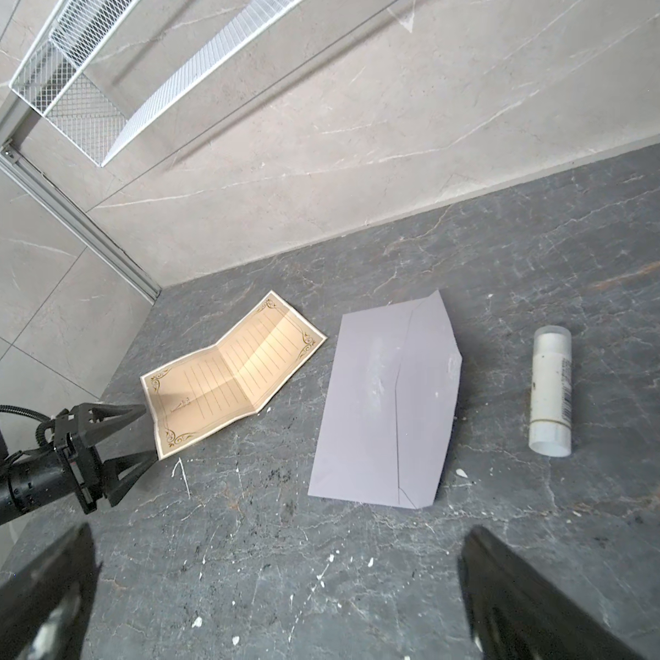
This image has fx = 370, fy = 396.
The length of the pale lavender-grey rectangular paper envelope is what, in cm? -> 21.8 centimetres.
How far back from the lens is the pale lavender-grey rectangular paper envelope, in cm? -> 37.1 centimetres.
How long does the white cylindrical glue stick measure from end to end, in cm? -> 10.0 centimetres.
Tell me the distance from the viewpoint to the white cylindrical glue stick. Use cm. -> 27.8 centimetres.
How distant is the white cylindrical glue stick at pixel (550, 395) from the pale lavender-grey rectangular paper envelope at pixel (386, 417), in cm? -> 14.0 centimetres.
